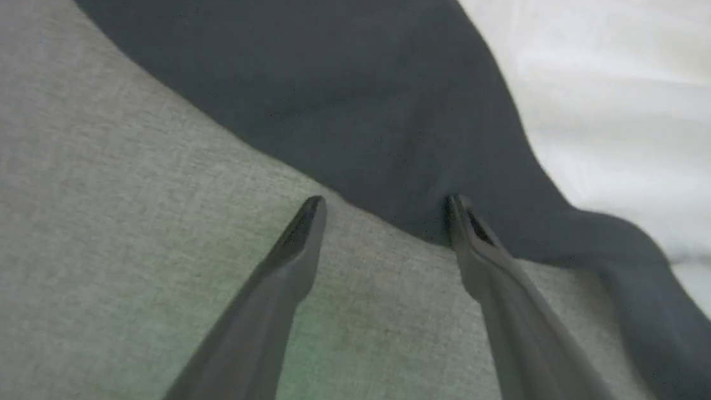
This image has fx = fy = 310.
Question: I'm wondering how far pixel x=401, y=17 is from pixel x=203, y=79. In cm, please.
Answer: roughly 7.7 cm

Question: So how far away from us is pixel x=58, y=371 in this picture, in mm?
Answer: roughly 107 mm

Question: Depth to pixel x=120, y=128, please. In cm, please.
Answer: roughly 11.5 cm

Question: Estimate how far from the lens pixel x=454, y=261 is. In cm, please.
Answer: roughly 11.1 cm

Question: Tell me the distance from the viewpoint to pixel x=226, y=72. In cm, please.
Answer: roughly 11.2 cm

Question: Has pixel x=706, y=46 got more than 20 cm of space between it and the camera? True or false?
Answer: false

